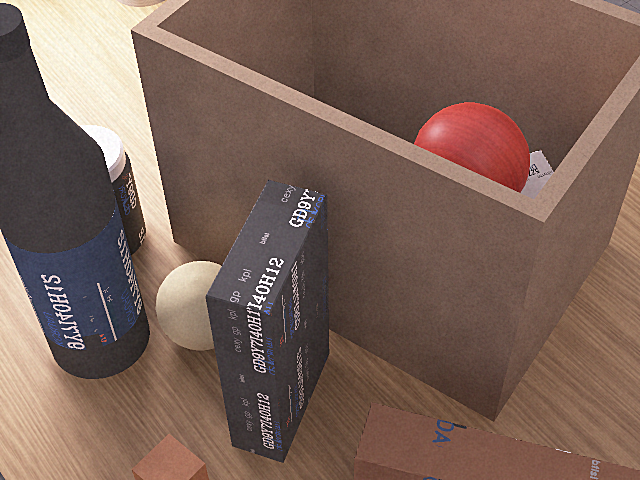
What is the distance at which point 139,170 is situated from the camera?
86.0cm

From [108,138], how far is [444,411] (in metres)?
0.325

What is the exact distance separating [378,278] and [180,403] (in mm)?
177

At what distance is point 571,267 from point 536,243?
15.3 centimetres

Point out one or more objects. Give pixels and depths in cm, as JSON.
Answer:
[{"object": "ball", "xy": [187, 305], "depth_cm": 69.1}]

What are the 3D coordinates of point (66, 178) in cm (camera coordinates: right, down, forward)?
(-15.1, -3.7, 57.7)

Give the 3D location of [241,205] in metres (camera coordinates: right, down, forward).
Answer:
(-0.057, -0.025, 0.703)

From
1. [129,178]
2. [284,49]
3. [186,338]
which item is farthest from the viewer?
[284,49]

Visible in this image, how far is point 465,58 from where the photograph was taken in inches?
29.16

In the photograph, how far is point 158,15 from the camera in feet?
2.122

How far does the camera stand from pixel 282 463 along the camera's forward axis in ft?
2.222

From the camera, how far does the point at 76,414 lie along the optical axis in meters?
0.704

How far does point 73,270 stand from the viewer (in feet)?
2.049

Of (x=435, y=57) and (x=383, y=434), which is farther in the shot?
(x=435, y=57)

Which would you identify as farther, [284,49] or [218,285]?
[284,49]

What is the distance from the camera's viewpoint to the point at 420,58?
0.769m

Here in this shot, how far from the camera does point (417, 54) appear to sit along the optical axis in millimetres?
768

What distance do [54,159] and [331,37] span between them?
0.320 meters
